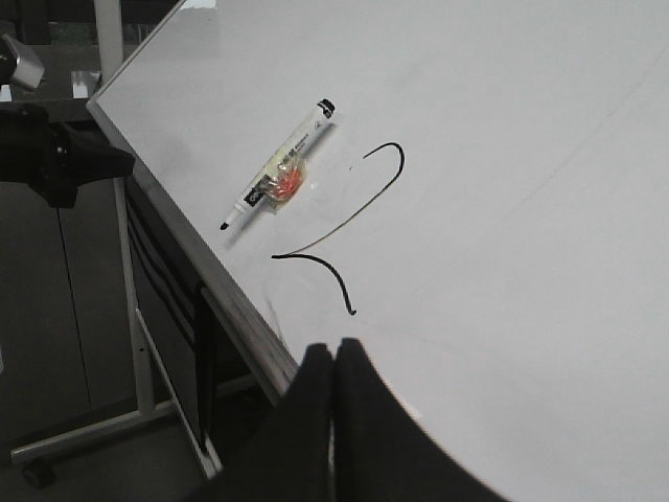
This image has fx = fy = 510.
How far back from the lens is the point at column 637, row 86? 30.1 centimetres
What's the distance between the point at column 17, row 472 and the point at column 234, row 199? 113.6 centimetres
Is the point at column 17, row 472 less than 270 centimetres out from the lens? yes
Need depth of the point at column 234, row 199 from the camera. 47.1 centimetres
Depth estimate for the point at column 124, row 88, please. 76.7 centimetres
